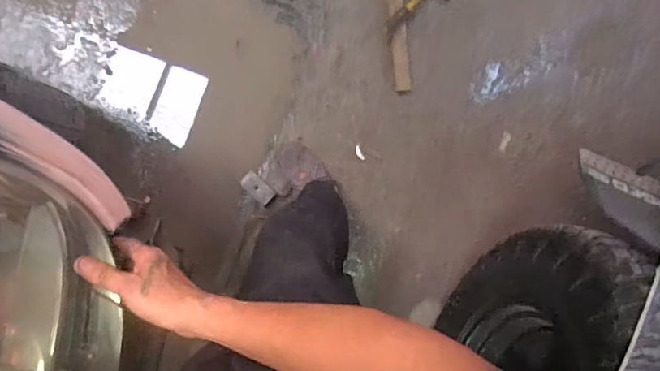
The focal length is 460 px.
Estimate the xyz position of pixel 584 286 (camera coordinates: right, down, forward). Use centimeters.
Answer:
(43.8, 17.4, 82.0)

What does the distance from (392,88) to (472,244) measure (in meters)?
0.49

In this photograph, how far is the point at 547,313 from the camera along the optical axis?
0.93m

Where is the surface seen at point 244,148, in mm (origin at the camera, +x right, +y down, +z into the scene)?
(-230, -98, 1227)

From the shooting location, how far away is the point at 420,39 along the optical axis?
132.1 cm

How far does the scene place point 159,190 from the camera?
1204 mm

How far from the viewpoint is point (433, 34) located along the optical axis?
132.1 cm

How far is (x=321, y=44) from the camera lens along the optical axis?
1.26 m

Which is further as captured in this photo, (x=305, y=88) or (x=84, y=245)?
(x=305, y=88)

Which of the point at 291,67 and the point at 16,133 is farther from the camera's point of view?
the point at 291,67

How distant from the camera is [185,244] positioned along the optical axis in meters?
1.21

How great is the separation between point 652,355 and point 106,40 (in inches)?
51.59

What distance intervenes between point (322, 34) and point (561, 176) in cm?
76.7

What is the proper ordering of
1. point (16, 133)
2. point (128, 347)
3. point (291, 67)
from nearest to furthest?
point (16, 133) < point (128, 347) < point (291, 67)

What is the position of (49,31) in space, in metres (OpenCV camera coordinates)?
(-0.727, -0.399, 1.156)

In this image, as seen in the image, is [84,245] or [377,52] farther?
[377,52]

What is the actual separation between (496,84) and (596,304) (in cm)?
71.1

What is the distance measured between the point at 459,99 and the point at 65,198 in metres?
1.07

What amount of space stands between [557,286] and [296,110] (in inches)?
29.48

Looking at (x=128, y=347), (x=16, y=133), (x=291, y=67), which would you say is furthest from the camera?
(x=291, y=67)

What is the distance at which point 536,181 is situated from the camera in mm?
1327

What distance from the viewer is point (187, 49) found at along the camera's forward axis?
4.008ft

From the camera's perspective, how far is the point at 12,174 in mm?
445
